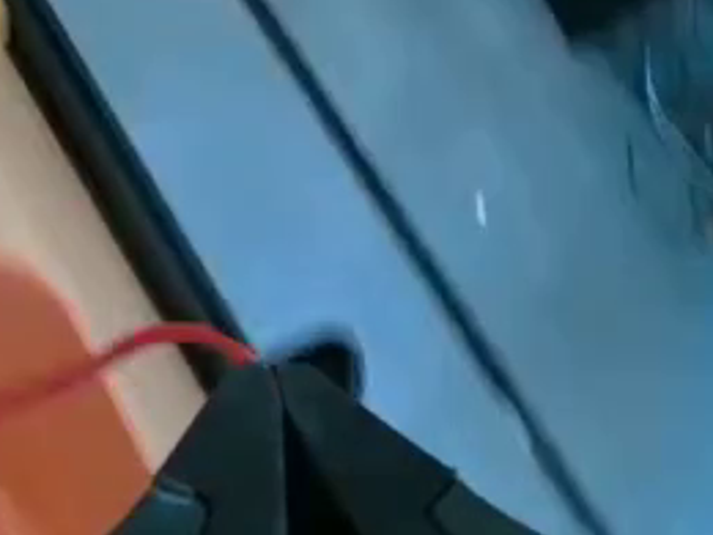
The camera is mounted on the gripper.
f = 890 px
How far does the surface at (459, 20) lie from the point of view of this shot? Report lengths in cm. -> approximately 238.1cm
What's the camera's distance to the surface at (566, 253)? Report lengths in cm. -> approximately 224.9cm
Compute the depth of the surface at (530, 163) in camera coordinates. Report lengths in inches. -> approximately 91.2in
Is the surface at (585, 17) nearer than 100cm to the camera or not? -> no
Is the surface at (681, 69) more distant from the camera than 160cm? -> yes
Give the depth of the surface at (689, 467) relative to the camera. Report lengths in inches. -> approximately 87.3in
